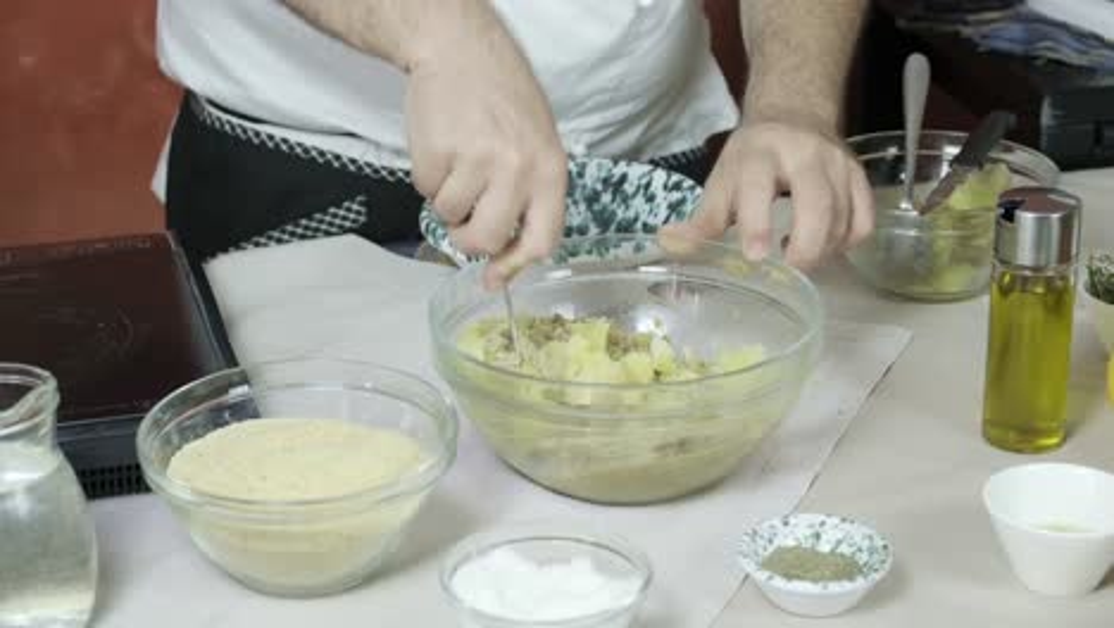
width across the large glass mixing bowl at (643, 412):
0.24 m
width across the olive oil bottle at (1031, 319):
0.05 m
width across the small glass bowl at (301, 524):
0.19 m
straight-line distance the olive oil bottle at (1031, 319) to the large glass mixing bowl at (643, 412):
0.27 m
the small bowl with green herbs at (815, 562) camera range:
1.58 m
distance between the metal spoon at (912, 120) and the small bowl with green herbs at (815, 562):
0.58 m
